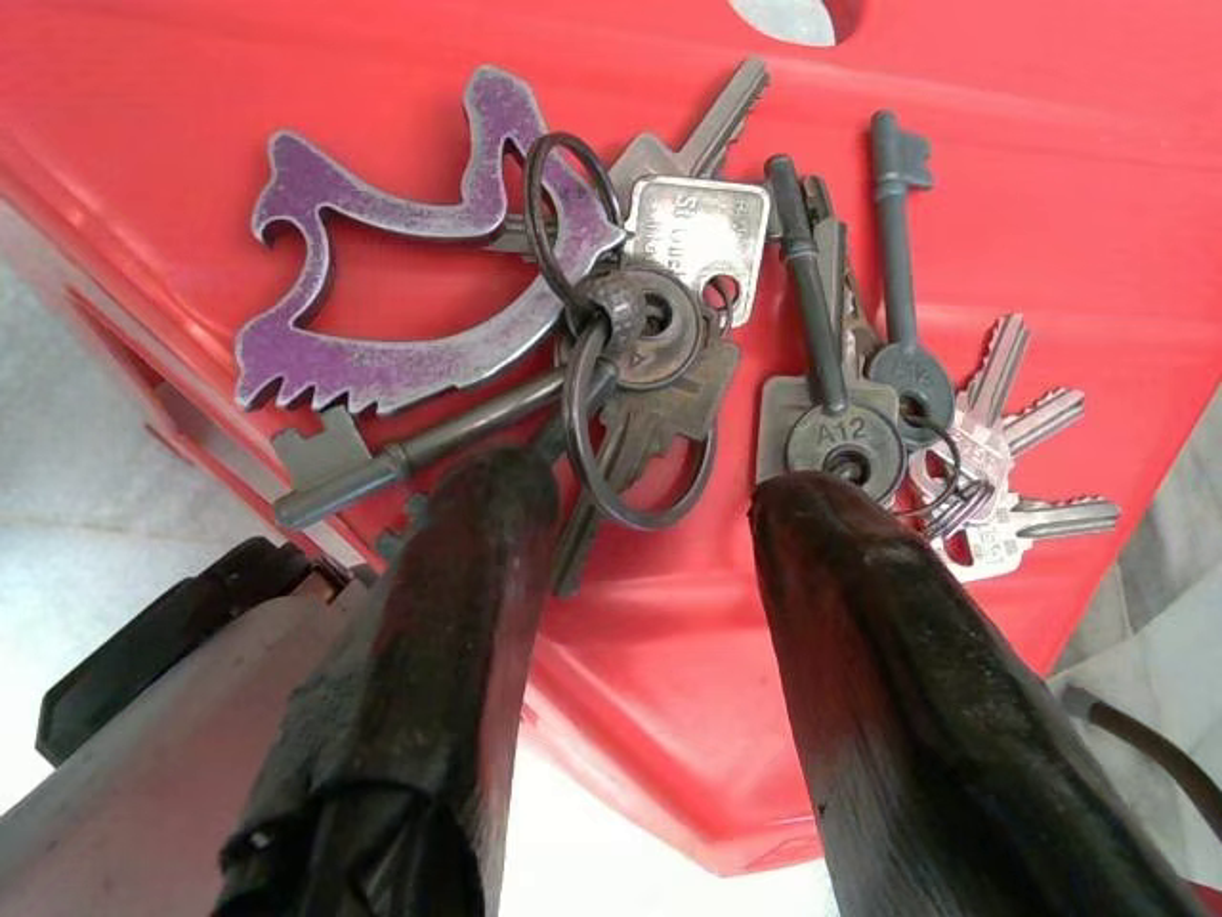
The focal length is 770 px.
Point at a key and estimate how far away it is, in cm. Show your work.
Pixel: (905, 367)
Endpoints: (884, 111), (917, 445)
Apparent size = sqrt((917 - 884)^2 + (445 - 111)^2) = 336 px
True size ≈ 6.0 cm
Distance = focal length * true size / apparent size = 770 * 6.0 / 336 = 13.8 cm
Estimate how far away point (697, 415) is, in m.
0.12
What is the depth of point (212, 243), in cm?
10.7
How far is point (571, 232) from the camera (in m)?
0.12
